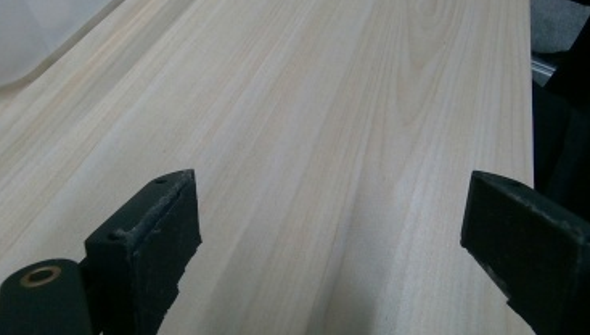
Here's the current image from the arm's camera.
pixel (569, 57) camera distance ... 344 millimeters
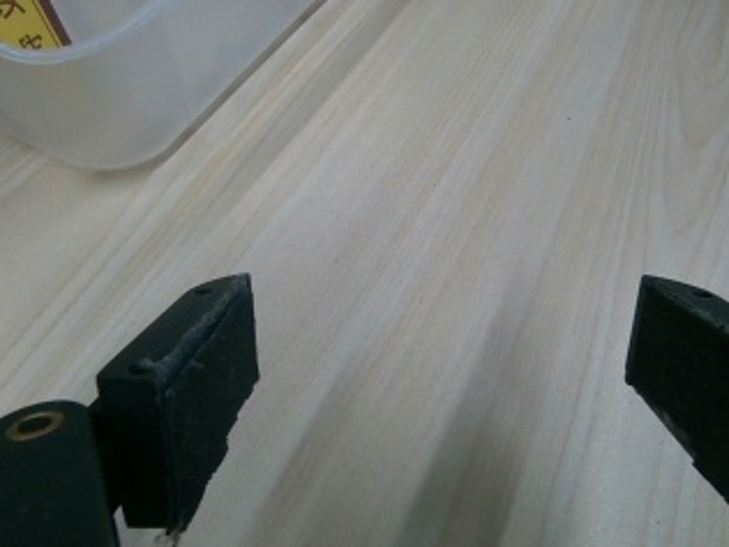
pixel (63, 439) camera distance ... 60 millimeters
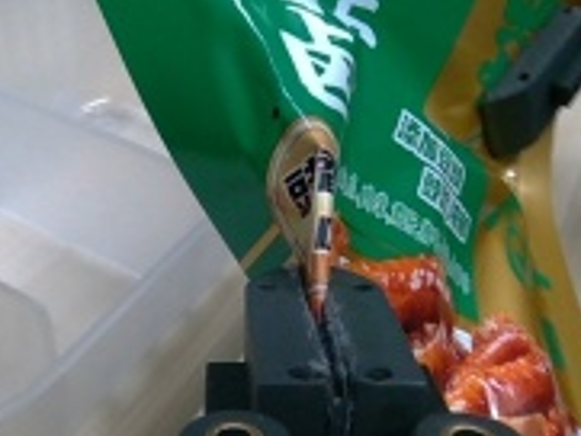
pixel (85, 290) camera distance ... 273 millimeters
